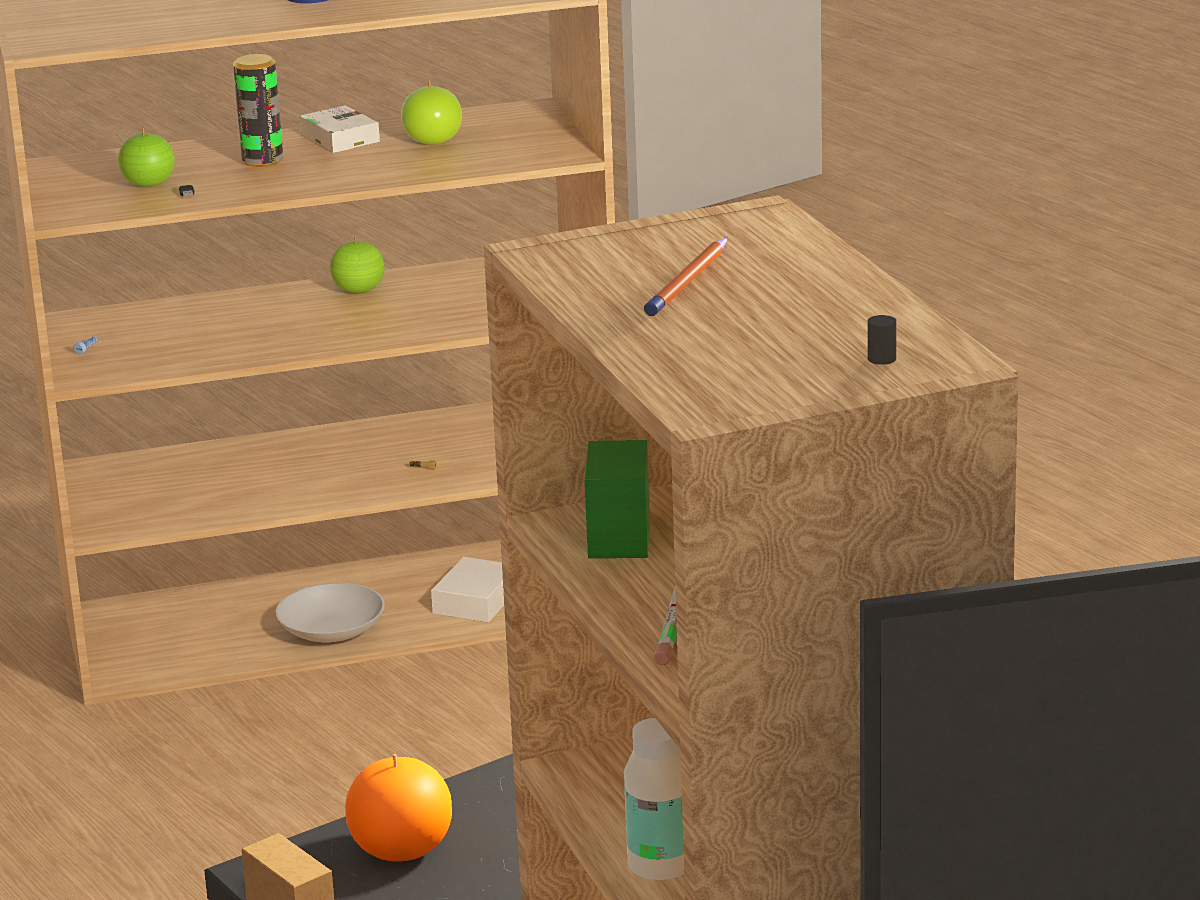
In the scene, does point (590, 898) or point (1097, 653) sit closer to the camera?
point (1097, 653)

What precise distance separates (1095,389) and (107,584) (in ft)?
5.117

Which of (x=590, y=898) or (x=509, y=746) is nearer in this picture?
(x=590, y=898)

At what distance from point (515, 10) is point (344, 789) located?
38.24 inches

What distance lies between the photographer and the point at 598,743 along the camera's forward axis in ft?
6.752

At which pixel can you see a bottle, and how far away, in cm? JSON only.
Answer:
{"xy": [654, 804], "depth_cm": 187.7}

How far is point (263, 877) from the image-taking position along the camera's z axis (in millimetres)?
2217

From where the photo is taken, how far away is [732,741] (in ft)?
5.595

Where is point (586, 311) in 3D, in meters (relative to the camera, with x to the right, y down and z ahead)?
(-0.008, -0.083, 1.793)

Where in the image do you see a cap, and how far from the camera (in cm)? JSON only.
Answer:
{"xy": [882, 339], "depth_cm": 169.6}

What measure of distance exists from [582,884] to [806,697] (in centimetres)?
43.9

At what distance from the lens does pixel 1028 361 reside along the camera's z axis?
15.701ft

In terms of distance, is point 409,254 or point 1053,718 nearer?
point 1053,718

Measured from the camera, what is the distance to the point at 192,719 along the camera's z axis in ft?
12.604

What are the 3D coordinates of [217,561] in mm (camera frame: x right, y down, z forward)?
(-540, 157, 4249)

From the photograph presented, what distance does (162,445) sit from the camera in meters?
4.617

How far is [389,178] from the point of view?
3.741 meters

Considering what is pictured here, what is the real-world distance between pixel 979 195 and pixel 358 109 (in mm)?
1339

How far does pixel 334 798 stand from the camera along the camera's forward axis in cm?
365.2
